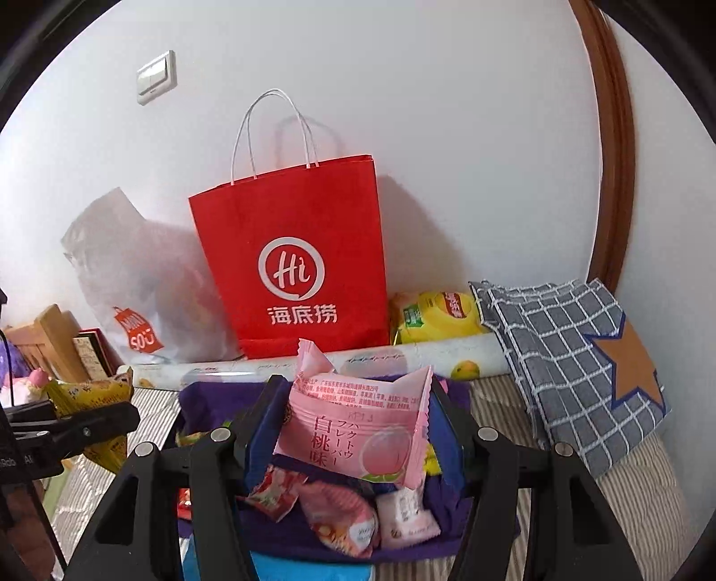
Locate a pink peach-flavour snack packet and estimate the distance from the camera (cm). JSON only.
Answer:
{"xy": [354, 429], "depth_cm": 9.6}

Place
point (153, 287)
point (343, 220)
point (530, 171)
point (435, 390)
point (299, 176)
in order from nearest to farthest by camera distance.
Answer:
point (435, 390)
point (299, 176)
point (343, 220)
point (153, 287)
point (530, 171)

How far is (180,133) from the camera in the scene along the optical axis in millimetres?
309

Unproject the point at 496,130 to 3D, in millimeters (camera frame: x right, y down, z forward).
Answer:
(215, -270, 307)

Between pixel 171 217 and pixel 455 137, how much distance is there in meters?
0.482

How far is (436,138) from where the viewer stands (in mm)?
326

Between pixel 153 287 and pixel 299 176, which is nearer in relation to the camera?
pixel 299 176

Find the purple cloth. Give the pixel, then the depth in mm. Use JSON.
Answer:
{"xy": [206, 402], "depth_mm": 330}

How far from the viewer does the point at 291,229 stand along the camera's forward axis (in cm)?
29.3

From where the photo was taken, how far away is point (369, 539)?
155 mm

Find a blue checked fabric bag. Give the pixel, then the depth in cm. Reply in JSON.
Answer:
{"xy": [573, 358], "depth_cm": 27.8}

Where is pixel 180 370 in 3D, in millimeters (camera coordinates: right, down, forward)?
(-260, 91, 348)

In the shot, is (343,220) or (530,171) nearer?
(343,220)

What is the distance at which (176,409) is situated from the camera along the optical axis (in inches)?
13.35

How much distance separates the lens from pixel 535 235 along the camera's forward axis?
0.394 metres

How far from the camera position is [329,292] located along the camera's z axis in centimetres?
33.4

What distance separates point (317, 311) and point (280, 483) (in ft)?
0.693

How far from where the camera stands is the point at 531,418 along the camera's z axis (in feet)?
0.791

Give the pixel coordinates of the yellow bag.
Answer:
(90,393)

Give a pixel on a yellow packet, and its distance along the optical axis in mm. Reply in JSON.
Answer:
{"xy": [434, 312], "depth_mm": 396}

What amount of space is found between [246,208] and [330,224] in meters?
0.098

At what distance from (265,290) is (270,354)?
107 mm
